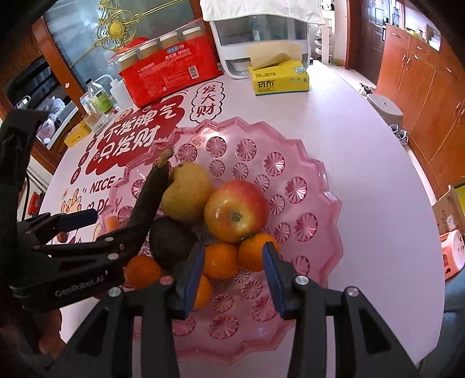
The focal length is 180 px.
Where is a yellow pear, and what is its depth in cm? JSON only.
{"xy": [186, 192], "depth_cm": 18.0}
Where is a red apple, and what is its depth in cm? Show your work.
Pixel: (235, 212)
Endpoints: (206, 224), (264, 197)
Apparent span = sqrt((264 - 206)^2 + (224 - 197)^2) = 64 px
Real span ≈ 6.3 cm
Distance from the camera = focal length * real span / apparent span = 180 * 6.3 / 64 = 17.7 cm
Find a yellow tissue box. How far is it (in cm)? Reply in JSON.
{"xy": [279, 77], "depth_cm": 31.2}
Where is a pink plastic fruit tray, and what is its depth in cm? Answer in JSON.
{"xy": [305, 186], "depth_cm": 17.3}
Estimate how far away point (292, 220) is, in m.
0.178
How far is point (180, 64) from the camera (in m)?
0.387
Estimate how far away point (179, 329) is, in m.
0.130
